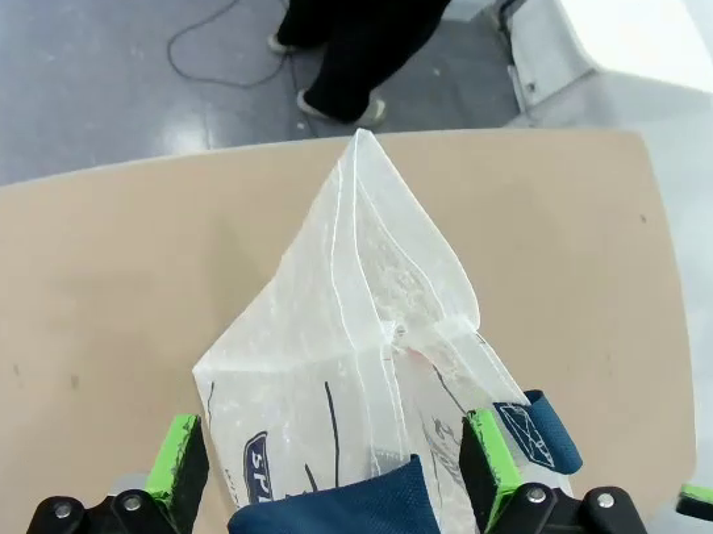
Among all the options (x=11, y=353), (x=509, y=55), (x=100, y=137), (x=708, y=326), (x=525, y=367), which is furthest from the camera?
(x=509, y=55)

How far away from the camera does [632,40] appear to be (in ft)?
2.33

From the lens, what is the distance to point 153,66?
1.30 metres

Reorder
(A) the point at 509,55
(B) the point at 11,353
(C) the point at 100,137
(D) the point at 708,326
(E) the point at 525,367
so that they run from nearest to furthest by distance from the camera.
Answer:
(B) the point at 11,353, (E) the point at 525,367, (D) the point at 708,326, (C) the point at 100,137, (A) the point at 509,55

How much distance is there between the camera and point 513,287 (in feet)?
1.72

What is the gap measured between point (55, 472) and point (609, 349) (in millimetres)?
641

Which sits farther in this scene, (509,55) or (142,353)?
(509,55)

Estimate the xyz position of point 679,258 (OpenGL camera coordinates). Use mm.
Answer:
(871, 32, -1085)

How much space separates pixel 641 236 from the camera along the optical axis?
0.61 metres

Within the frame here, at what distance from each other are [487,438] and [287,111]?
1.43 m

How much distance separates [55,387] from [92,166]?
103.8 cm

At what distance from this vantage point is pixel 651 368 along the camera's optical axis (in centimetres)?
58.3

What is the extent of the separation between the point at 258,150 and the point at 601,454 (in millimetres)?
554

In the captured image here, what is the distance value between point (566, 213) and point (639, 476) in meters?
0.39

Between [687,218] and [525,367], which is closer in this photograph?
[525,367]

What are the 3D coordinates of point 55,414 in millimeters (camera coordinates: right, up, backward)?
(-261, -127, -344)

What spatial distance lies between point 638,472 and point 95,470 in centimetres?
67.2

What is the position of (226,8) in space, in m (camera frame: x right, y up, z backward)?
(-0.430, 0.887, -1.427)

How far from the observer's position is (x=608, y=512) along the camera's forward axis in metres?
0.08

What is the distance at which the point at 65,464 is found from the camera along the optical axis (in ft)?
1.11

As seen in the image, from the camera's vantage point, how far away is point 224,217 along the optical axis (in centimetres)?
43.3

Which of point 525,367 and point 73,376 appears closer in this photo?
point 73,376

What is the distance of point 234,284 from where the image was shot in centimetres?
42.6
